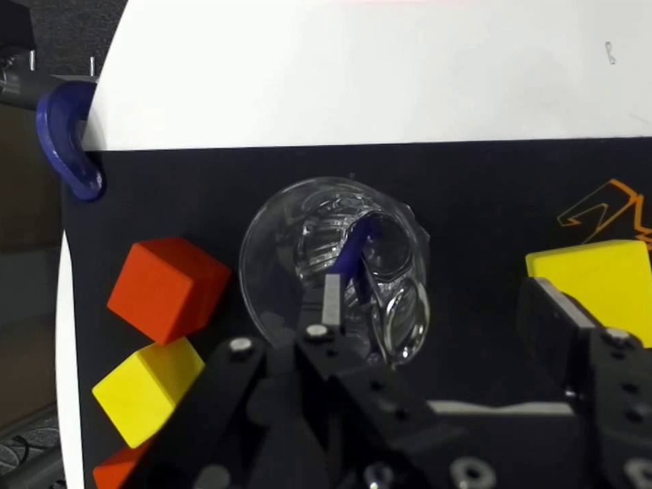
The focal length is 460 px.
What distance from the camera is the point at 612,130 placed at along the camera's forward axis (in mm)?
253

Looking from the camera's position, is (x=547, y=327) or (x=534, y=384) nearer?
(x=547, y=327)

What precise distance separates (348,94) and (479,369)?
19.3cm

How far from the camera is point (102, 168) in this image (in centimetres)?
36.0

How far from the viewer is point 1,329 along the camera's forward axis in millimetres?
519

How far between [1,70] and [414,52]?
397 mm

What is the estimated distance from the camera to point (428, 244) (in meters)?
0.288

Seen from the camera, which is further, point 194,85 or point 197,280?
point 194,85

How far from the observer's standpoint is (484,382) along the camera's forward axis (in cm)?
28.7

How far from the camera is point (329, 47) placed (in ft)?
0.977

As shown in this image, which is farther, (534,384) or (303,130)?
(303,130)

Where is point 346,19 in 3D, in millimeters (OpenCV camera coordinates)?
(13, -142, 293)

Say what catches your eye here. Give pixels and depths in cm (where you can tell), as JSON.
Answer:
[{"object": "yellow cube", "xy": [601, 284], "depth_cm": 21.5}, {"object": "metal-looped utensil", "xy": [406, 319]}]

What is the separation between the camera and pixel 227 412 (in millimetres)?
93

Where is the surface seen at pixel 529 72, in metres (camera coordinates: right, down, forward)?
(0.117, -0.099, 0.264)

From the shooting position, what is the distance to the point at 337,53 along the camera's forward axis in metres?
0.297

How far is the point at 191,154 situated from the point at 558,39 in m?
0.246

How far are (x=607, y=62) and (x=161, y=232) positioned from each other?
308mm
